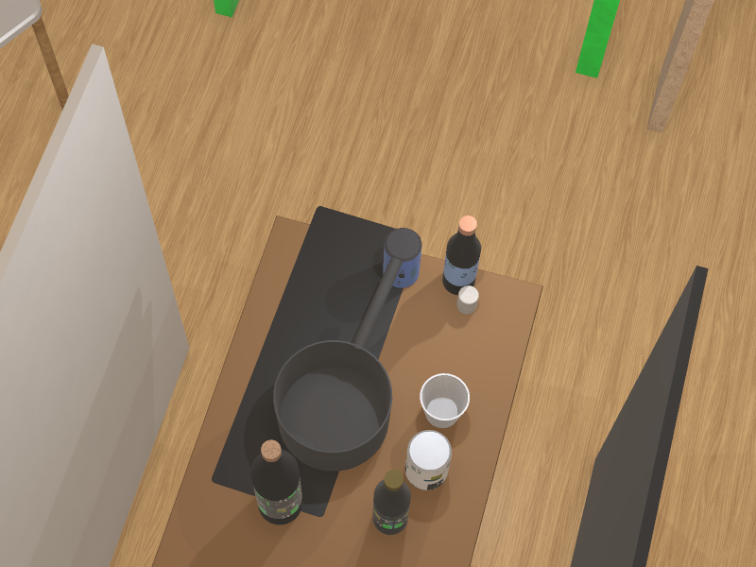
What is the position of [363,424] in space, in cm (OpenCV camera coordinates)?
(-2.6, 24.6, 247.0)

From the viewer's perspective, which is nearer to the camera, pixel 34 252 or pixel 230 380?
pixel 34 252

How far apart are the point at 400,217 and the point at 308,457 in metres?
1.337

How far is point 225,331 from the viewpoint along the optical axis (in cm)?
349.9

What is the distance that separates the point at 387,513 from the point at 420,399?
0.229 m

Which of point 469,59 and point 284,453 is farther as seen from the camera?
point 469,59

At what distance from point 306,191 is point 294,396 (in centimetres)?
125.2

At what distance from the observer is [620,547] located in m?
2.390

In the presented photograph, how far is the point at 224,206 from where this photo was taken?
3.641m

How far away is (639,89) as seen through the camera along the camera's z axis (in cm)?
380.6

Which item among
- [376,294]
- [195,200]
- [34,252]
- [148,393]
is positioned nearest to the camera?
[34,252]

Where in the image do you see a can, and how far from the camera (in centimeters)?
[405,252], 247.7 centimeters

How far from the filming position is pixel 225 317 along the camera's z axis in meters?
3.514

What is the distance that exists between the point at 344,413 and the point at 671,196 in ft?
4.982

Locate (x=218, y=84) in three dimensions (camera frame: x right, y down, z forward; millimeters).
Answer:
(-426, -532, 3791)

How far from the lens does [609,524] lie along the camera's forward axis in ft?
8.702

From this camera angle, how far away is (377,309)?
7.965ft

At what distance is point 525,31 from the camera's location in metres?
3.876
